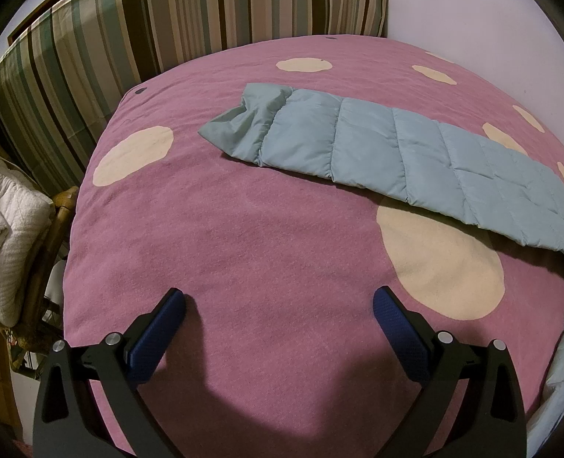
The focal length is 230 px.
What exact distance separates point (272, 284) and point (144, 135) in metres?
0.235

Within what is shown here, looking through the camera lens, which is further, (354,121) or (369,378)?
(354,121)

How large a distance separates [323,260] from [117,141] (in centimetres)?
28.8

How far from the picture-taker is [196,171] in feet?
0.553

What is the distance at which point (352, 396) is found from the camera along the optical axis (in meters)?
0.080

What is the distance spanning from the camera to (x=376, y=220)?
13.9 cm

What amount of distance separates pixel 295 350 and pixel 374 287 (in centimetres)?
5.4

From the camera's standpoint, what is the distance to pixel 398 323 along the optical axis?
0.082 metres

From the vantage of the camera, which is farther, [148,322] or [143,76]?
[143,76]

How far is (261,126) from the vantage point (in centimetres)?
17.5

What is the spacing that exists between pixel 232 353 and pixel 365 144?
168mm

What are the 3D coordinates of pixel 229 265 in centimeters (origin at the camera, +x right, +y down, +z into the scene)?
(-2.9, 2.0, 12.2)

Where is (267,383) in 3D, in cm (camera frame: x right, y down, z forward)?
(-0.7, 7.1, 8.7)

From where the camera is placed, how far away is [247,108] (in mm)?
193

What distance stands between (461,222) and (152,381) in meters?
0.223

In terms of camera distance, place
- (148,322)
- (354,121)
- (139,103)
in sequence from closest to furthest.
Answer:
(148,322)
(354,121)
(139,103)

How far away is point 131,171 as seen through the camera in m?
0.177

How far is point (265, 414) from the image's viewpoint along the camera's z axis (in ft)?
0.252

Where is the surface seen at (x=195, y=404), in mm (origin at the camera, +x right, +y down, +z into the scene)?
(-41, 83, 78)

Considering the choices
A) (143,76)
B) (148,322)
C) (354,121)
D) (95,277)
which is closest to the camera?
(148,322)

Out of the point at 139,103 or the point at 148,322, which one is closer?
the point at 148,322

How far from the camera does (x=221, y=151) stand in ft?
0.599

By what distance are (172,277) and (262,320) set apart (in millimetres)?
58
